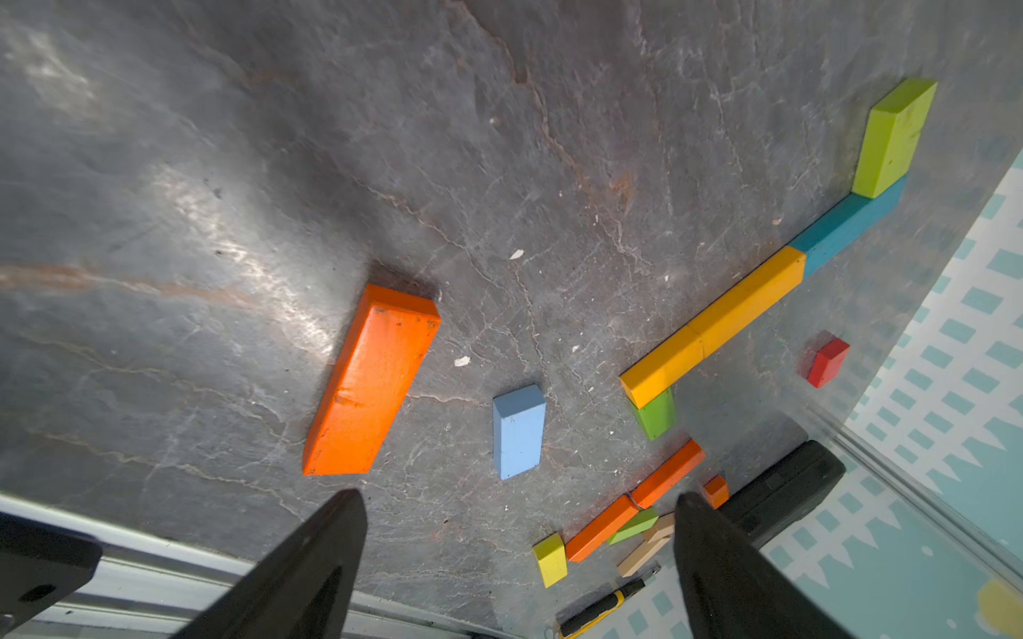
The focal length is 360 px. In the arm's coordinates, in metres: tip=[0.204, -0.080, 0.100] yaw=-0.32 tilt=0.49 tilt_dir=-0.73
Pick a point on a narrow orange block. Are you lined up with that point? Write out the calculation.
Narrow orange block: at (598, 531)
Going straight down, the gripper lands at: (438, 335)
Offset right in the image ≈ 0.131 m
Offset up in the image ≈ -0.310 m
Image right, in the arm's axes = (cos(yaw), sin(yaw)) = (cos(-0.32), sin(-0.32)) = (0.949, -0.315)
Image up, in the arm's axes = (-sin(yaw), cos(yaw)) = (0.315, 0.949)
Move = offset right * image right + offset up * image up = 0.131 * (0.949, -0.315) + (-0.310) * (0.315, 0.949) = (0.027, -0.335) m
New position = tip + move = (0.204, -0.080) + (0.027, -0.335) = (0.231, -0.415) m
Length of the move = sqrt(0.027^2 + (-0.335)^2) = 0.336 m
Lined up (within 0.02 m)? 0.336 >= 0.02, so no
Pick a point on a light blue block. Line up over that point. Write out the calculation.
Light blue block: at (520, 409)
Going straight down, the gripper lands at: (438, 335)
Offset right in the image ≈ 0.038 m
Offset up in the image ≈ -0.067 m
Image right, in the arm's axes = (cos(yaw), sin(yaw)) = (cos(-0.32), sin(-0.32)) = (0.949, -0.315)
Image up, in the arm's axes = (-sin(yaw), cos(yaw)) = (0.315, 0.949)
Move = offset right * image right + offset up * image up = 0.038 * (0.949, -0.315) + (-0.067) * (0.315, 0.949) = (0.015, -0.076) m
New position = tip + move = (0.204, -0.080) + (0.015, -0.076) = (0.219, -0.156) m
Length of the move = sqrt(0.015^2 + (-0.076)^2) = 0.077 m
Lined up already (within 0.02 m)? 0.077 >= 0.02, so no
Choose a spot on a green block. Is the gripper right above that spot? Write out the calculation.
Green block: at (896, 118)
Going straight down, the gripper lands at: (438, 335)
Offset right in the image ≈ 0.278 m
Offset up in the image ≈ 0.054 m
Image right, in the arm's axes = (cos(yaw), sin(yaw)) = (cos(-0.32), sin(-0.32)) = (0.949, -0.315)
Image up, in the arm's axes = (-sin(yaw), cos(yaw)) = (0.315, 0.949)
Move = offset right * image right + offset up * image up = 0.278 * (0.949, -0.315) + 0.054 * (0.315, 0.949) = (0.281, -0.036) m
New position = tip + move = (0.204, -0.080) + (0.281, -0.036) = (0.485, -0.116) m
Length of the move = sqrt(0.281^2 + (-0.036)^2) = 0.283 m
Lined up (within 0.02 m)? 0.283 >= 0.02, so no
